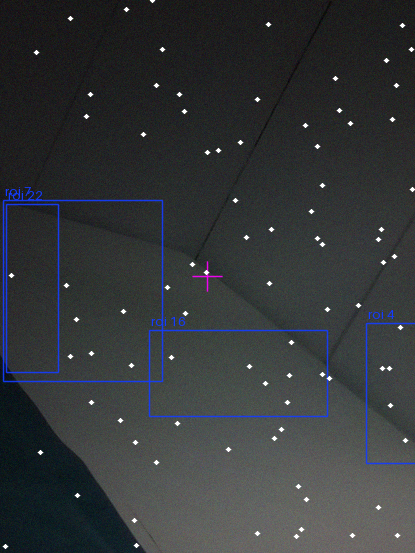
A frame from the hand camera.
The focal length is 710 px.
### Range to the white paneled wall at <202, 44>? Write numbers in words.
one thousand two hundred twenty-six millimetres

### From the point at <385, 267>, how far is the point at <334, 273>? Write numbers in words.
ninety-three millimetres

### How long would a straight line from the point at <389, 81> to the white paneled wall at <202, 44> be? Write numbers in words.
three hundred twenty-four millimetres

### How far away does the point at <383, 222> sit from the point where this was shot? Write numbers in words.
one thousand one hundred forty-six millimetres

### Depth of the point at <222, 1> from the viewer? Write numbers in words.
one thousand two hundred ten millimetres

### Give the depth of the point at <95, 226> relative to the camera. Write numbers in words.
one thousand two hundred seventy-four millimetres

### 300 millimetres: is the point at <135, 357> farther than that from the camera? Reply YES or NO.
YES

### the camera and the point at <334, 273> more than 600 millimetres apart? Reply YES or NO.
YES

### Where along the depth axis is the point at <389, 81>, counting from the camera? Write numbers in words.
one thousand one hundred eighty-six millimetres

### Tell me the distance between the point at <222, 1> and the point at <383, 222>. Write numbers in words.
four hundred sixty-six millimetres

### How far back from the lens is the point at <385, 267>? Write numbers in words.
one thousand one hundred thirty millimetres

